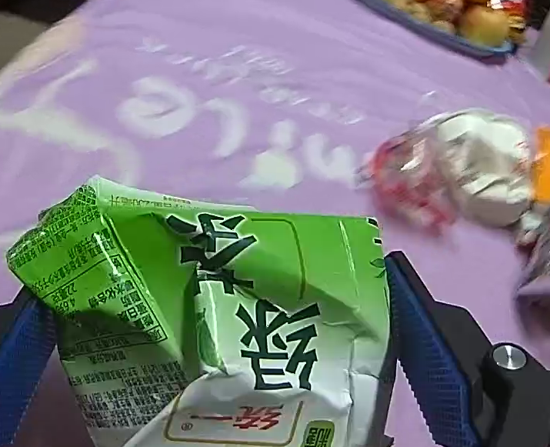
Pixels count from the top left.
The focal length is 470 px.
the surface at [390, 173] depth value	314 mm
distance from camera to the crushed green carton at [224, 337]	92 mm
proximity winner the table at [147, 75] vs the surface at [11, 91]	the surface at [11, 91]
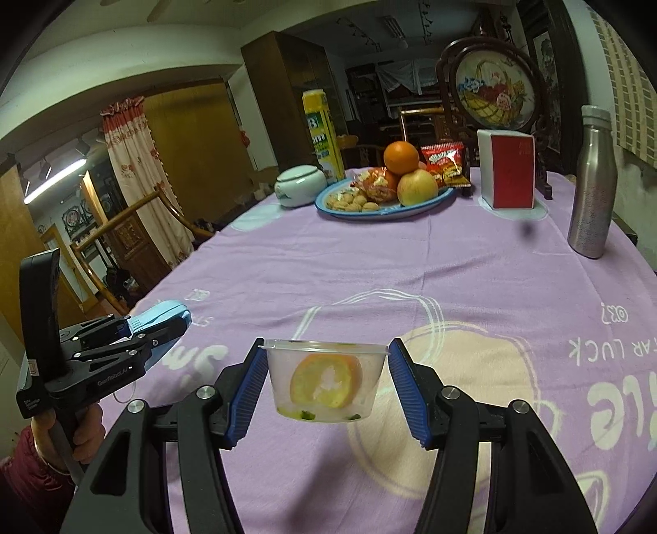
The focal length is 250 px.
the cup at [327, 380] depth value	97 mm
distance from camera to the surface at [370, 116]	4276 mm
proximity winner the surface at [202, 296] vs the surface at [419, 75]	the surface at [202, 296]
